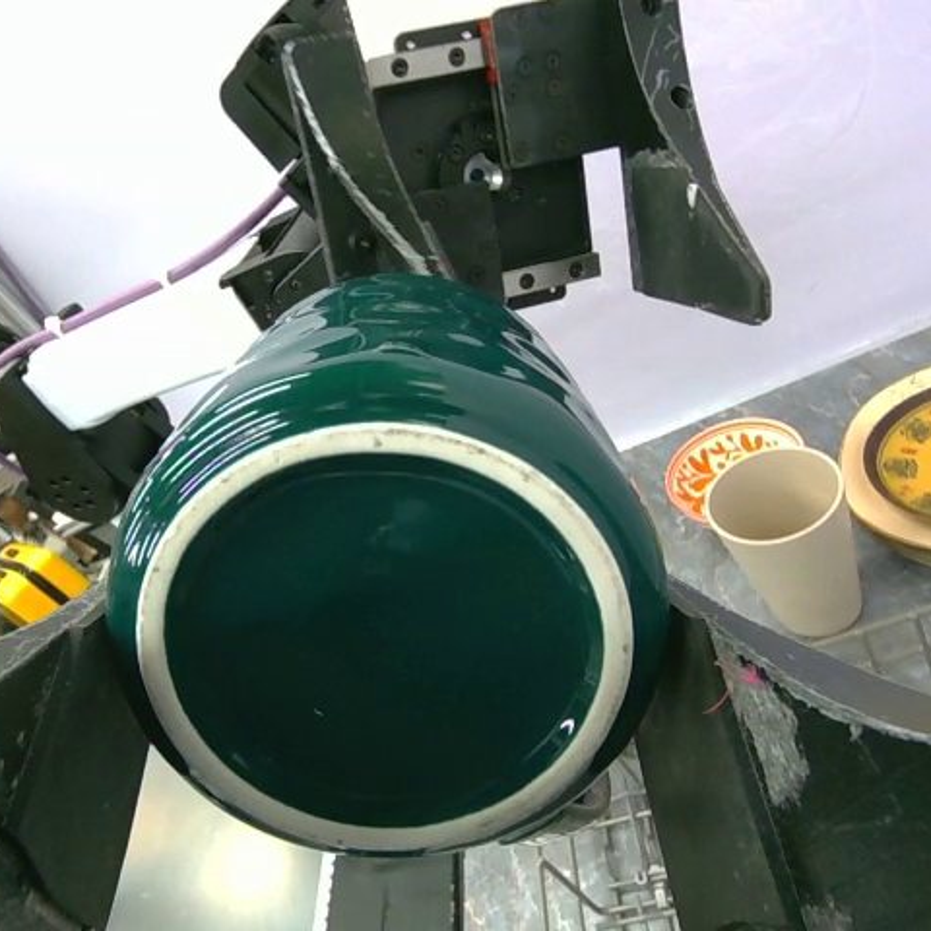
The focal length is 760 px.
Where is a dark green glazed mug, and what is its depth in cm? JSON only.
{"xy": [388, 580], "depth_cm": 10.1}
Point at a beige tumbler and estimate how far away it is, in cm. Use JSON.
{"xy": [776, 505], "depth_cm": 55.1}
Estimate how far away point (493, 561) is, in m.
0.100
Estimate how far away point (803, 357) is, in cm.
79.7
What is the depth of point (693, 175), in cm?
22.7
